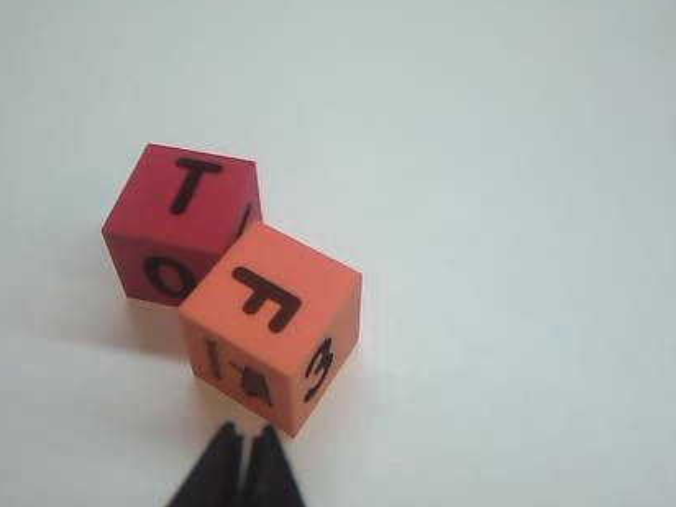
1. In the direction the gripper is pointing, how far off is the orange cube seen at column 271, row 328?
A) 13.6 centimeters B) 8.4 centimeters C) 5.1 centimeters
A)
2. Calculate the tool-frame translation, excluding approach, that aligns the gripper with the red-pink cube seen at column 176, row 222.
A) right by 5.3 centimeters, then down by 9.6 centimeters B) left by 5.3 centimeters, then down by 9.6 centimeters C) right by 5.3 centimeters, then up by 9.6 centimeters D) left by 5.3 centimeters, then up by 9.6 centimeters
B)
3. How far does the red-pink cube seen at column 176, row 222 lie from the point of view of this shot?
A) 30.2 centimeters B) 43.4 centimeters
A)
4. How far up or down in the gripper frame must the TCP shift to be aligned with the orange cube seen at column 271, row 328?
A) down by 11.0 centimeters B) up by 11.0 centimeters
A)
